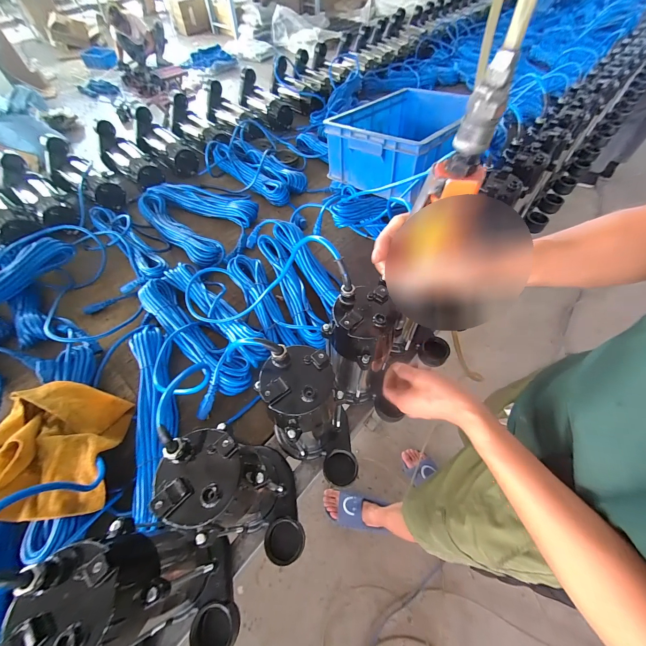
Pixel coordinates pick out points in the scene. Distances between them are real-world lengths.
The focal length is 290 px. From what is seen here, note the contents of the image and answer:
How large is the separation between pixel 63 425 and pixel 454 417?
60.9cm

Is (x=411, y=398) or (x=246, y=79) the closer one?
(x=411, y=398)

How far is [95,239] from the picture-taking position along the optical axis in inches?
29.43

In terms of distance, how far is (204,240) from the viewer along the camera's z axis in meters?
0.741

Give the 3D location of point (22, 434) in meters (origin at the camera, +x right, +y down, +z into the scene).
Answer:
(-0.460, 0.171, 0.436)

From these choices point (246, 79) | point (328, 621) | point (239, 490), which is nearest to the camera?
point (239, 490)

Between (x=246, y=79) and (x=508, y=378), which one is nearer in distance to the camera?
(x=246, y=79)

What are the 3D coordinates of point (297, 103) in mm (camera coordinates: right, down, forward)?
(-109, -959, 1243)

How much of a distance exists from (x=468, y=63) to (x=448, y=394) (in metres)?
1.956

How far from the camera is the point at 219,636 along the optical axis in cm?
36.6

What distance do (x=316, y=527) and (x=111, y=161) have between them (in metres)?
1.509

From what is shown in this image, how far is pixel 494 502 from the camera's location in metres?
0.441

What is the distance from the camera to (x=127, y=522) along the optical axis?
298 mm

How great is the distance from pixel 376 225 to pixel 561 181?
0.641m

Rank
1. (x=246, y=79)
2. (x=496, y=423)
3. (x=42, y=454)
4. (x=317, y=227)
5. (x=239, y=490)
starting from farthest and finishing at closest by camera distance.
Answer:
1. (x=246, y=79)
2. (x=317, y=227)
3. (x=42, y=454)
4. (x=496, y=423)
5. (x=239, y=490)

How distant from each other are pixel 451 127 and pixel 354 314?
59.9 cm

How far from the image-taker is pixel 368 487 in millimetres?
1179

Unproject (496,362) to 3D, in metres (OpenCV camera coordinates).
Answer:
(0.917, 0.207, 1.502)

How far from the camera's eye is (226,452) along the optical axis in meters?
0.278

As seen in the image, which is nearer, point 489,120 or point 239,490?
point 489,120

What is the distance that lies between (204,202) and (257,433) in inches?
27.34

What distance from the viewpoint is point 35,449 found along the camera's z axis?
17.74 inches

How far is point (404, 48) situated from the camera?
154.2 cm
